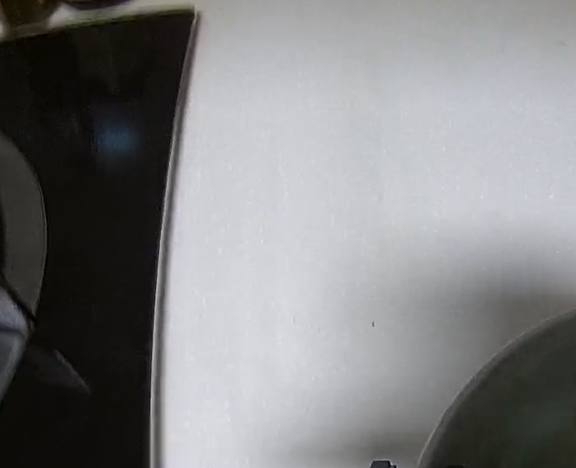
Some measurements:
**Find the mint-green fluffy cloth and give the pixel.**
I don't see the mint-green fluffy cloth anywhere in the frame.

**Do you have the white table in sight?**
yes

